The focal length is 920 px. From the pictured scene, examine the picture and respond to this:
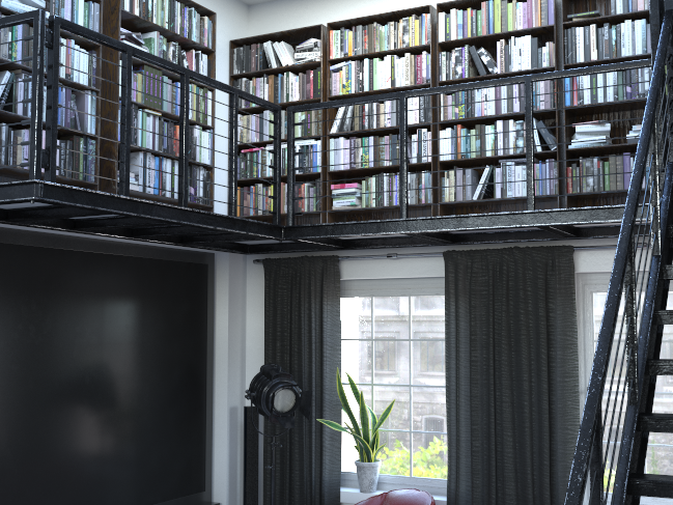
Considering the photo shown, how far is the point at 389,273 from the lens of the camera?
22.7 feet

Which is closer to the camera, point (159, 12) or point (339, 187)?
point (159, 12)

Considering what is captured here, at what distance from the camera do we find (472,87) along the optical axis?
5710 millimetres

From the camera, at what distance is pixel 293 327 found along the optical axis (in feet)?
23.6

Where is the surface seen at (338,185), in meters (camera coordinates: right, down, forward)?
(0.02, -0.50, 6.87)

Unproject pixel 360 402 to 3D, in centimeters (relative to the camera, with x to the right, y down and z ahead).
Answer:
(17, 109, 665)

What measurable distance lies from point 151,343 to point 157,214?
1770 millimetres

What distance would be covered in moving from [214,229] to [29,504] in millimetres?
2001

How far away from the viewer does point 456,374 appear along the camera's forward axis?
21.3 ft

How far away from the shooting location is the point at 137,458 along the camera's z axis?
6.46m

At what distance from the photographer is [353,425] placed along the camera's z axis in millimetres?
6862

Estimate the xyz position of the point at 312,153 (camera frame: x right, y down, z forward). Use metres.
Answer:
(-0.18, -0.75, 6.99)

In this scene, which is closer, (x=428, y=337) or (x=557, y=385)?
(x=557, y=385)

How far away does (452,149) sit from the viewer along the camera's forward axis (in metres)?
6.46

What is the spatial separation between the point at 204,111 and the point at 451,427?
2870 mm

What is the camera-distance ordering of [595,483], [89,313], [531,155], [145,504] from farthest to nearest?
[145,504] → [89,313] → [531,155] → [595,483]

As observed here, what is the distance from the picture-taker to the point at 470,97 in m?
6.43

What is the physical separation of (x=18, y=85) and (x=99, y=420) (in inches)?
90.1

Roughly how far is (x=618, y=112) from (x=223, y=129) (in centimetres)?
303

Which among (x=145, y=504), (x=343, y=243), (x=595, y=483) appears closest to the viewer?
(x=595, y=483)

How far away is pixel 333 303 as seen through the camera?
276 inches

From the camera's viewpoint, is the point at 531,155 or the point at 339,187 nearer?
the point at 531,155

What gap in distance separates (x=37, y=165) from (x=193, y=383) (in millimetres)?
3048
